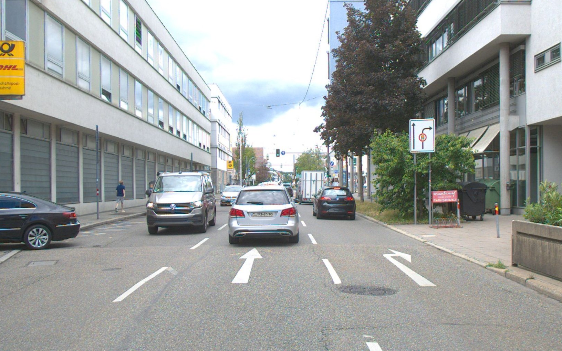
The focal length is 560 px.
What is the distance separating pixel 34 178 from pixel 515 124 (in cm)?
2017

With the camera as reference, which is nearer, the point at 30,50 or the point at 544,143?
the point at 30,50

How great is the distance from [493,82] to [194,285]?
22.3 metres

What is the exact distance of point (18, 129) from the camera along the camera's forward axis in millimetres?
21416

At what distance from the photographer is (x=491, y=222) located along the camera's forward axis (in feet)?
67.2

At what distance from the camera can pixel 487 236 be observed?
15.6 metres

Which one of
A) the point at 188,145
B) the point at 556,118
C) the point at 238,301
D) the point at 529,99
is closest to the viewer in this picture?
the point at 238,301

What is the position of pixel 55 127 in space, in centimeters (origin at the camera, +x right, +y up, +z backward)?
(-997, 200, -2490)

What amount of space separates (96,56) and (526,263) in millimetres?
24113

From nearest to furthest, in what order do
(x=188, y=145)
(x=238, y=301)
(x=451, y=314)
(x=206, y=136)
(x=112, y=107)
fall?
(x=451, y=314)
(x=238, y=301)
(x=112, y=107)
(x=188, y=145)
(x=206, y=136)

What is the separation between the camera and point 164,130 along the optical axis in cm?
4312

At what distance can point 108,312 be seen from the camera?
6774mm

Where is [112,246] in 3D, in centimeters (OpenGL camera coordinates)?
(-448, -180, -1488)

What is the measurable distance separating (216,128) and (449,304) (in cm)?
7387

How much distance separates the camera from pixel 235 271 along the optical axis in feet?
32.0

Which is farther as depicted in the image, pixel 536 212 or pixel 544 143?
pixel 544 143

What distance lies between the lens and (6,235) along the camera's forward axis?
1388 cm

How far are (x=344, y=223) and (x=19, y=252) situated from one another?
12.0m

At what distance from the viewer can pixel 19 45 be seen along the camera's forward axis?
686 inches

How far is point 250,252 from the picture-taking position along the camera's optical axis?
494 inches

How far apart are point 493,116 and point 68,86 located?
19.5m

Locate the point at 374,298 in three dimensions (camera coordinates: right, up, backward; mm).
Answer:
(1265, -1583, -7434)

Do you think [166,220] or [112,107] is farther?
[112,107]
